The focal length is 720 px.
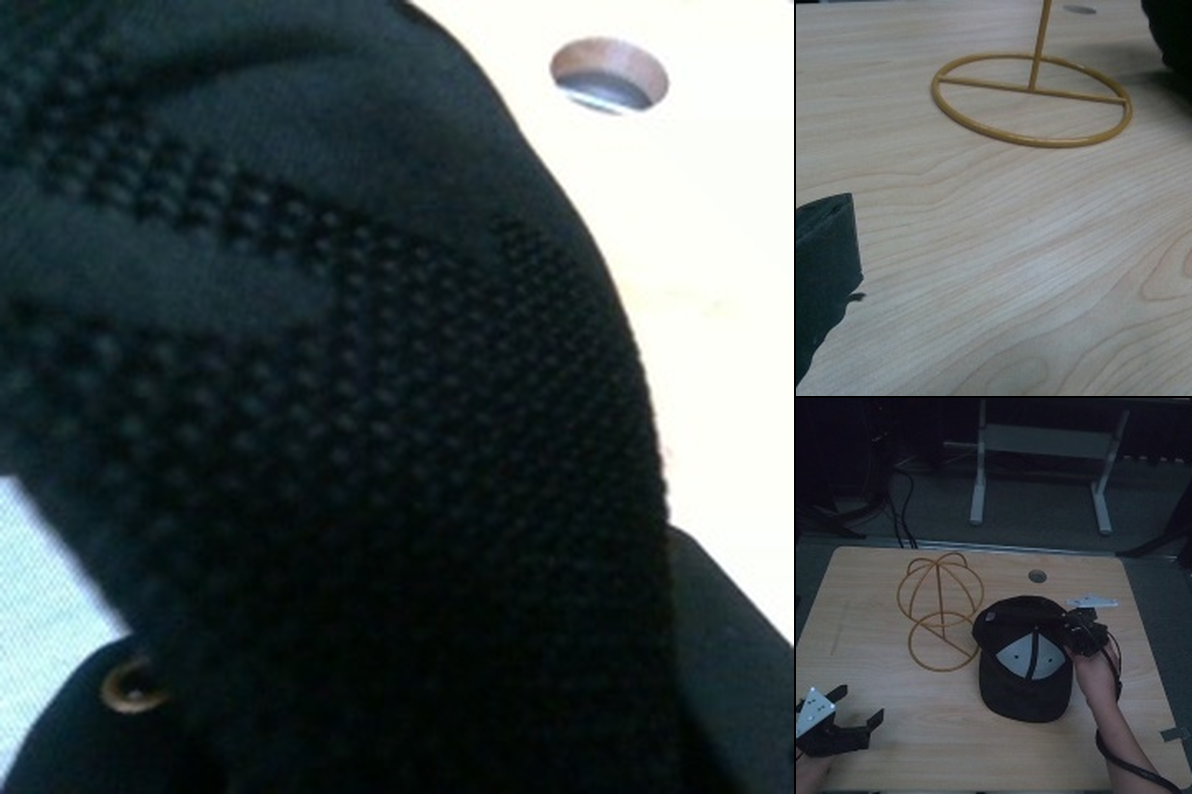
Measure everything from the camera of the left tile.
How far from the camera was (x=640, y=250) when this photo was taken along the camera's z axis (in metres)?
0.257

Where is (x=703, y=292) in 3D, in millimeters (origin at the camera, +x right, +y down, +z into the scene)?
(106, -36, 249)

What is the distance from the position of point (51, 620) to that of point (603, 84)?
0.282m

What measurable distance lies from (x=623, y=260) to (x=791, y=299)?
0.059 metres

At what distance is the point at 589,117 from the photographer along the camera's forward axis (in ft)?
0.951

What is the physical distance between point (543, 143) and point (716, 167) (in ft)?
0.221

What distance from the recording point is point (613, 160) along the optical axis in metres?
0.278

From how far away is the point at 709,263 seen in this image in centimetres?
25.5

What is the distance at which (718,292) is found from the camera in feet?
0.817

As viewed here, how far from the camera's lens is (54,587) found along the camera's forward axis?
0.618 feet

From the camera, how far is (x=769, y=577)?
7.93 inches

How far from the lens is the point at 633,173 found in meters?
0.275

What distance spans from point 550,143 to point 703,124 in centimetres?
6.5

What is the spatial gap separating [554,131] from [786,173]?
0.298ft

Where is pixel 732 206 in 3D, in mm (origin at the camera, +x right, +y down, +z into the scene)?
(126, -71, 269)

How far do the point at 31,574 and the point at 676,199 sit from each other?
249 mm

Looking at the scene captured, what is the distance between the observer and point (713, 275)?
9.93 inches

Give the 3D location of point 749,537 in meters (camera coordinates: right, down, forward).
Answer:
(0.102, 0.041, 0.207)
